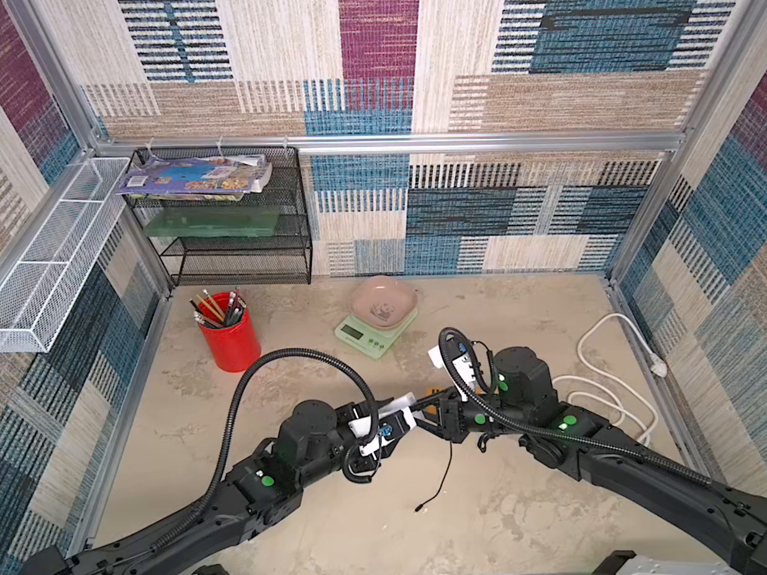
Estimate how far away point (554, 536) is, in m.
0.833
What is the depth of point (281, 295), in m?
1.202
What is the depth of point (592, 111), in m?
0.934
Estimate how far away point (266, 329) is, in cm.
114.2
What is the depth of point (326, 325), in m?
1.144
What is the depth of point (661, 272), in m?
1.083
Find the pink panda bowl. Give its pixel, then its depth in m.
(382, 302), 1.124 m
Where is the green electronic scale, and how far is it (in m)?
(374, 343), 1.079 m
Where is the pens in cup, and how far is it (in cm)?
(215, 309), 99.7 cm
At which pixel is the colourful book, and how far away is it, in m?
(208, 178), 0.830 m
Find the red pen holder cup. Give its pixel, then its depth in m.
(225, 321), 1.002 m
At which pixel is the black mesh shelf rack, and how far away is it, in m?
(232, 214), 1.049 m
